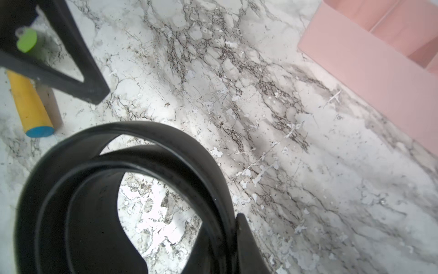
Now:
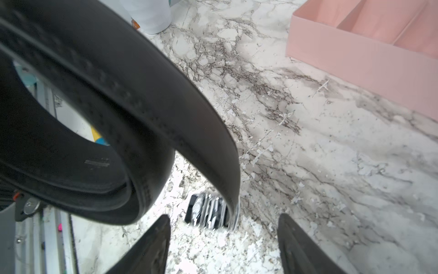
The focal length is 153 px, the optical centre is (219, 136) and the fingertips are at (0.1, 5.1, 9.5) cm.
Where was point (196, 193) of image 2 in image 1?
[184, 216]
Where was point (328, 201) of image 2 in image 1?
[331, 231]
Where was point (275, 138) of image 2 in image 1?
[281, 153]
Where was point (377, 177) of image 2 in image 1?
[378, 207]
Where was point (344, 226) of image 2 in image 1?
[344, 259]
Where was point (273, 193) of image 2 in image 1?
[276, 219]
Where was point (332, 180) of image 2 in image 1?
[336, 208]
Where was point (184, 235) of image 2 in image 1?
[168, 270]
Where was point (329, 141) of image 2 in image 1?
[336, 163]
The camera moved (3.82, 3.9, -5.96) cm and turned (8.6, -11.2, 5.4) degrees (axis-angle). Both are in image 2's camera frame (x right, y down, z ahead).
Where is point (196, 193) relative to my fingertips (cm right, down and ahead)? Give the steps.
Same point in image 1: (184, 216)
Lens distortion: small
Without the rotation = (184, 216) rotated by (-8.6, 11.2, -5.4) degrees = (222, 248)
Parallax in y = 248 - 193 = 55 px
Pixels from centre = 248 - 136 = 112 px
Depth = (focal length * move down - pixels from centre * move ahead) / parallax = (153 * 3.9 - 112 * (-5.96)) / 55 = (596.7 - (-667.52)) / 55 = 1264.22 / 55 = 23.0 cm
Right of the camera: about -3.5 cm
Down from the camera: about 8.0 cm
From the fingertips = (right, down, depth) - fingertips = (-3.5, 8.0, 23.0) - (0.1, 5.1, 9.5) = (-3.6, 2.9, 13.5) cm
Between the fingers? no
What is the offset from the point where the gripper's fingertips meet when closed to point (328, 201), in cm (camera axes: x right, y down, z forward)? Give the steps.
Same point in image 1: (331, 231)
Lens distortion: small
Without the rotation = (331, 231) rotated by (-8.6, 11.2, -5.4) degrees = (419, 276)
Parallax in x = 419 - 328 = 91 px
Pixels from centre = 419 - 219 = 200 px
Depth = (focal length * move right - pixels from centre * move ahead) / parallax = (153 * 3.82 - 200 * (-5.96)) / 91 = (584.46 - (-1192)) / 91 = 1776.46 / 91 = 19.5 cm
Right of the camera: about 13.8 cm
Down from the camera: about 7.8 cm
From the fingertips = (right, down, depth) - fingertips = (13.8, 7.8, 19.5) - (0.1, 5.1, 9.5) = (13.7, 2.7, 10.0) cm
Between the fingers? no
